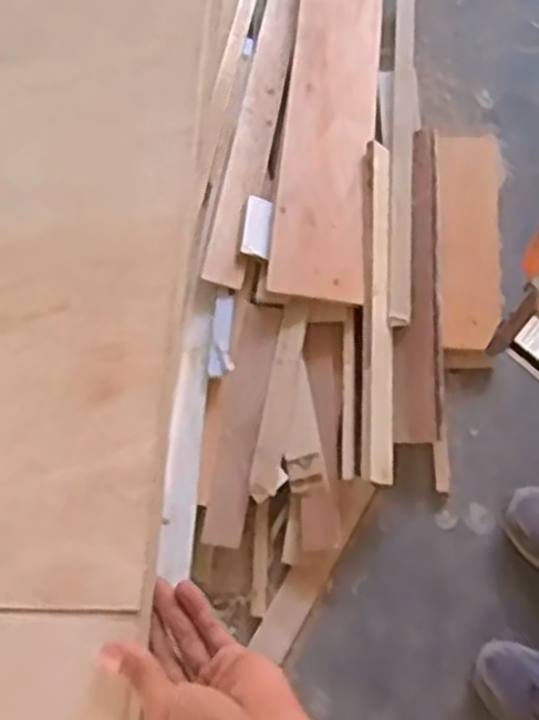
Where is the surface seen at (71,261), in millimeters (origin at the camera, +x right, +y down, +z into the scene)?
(-153, -78, 673)

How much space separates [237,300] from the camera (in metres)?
1.362

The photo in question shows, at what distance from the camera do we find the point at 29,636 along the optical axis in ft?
2.005

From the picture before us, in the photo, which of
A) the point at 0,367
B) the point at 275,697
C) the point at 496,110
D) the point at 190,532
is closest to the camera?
the point at 275,697

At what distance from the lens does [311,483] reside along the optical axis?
52.53 inches

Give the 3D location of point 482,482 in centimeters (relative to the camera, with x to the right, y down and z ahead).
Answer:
(33.1, 18.5, 134.6)

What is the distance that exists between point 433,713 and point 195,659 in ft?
2.505

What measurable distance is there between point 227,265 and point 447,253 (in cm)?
36.5

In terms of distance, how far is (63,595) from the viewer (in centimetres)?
61.1

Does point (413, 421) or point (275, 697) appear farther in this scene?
point (413, 421)

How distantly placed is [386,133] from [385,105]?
59 millimetres

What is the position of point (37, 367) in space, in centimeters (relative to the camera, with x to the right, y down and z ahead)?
(-17.0, 0.2, 65.7)

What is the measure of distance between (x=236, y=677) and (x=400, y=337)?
856 mm

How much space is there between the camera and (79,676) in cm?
60.2

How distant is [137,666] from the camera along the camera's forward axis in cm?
58.2

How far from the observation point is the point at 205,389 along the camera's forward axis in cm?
134.3

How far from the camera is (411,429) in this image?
1.359 m

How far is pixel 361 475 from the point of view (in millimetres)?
1337

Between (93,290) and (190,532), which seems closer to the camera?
(93,290)

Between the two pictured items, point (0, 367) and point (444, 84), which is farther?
point (444, 84)

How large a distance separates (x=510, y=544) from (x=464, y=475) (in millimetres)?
118

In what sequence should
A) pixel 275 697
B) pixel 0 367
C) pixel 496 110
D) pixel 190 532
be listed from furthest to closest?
pixel 496 110, pixel 190 532, pixel 0 367, pixel 275 697

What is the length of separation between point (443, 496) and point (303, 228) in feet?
1.553
